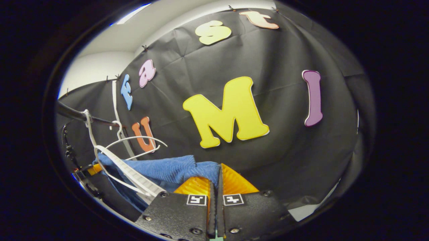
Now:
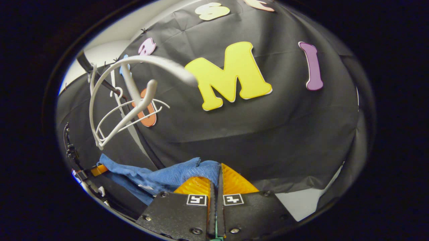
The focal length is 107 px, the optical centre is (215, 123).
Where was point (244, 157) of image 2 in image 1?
hidden
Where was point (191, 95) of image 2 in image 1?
[190, 131]
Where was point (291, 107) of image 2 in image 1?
[287, 145]
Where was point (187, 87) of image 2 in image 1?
[186, 124]
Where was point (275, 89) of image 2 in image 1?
[272, 130]
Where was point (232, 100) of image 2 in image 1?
[229, 141]
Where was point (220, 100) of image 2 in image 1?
[217, 140]
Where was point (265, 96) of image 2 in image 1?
[262, 136]
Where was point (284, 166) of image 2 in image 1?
[280, 193]
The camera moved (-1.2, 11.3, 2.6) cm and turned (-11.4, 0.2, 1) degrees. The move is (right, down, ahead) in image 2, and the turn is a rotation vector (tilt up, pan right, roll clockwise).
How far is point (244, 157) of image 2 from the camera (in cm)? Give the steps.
Match in image 1: hidden, so can't triangulate
Estimated depth ≈ 62.2 cm
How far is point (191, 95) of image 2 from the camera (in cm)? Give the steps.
Match in image 1: (190, 131)
Lens distortion: too large to triangulate
Estimated depth ≈ 54.7 cm
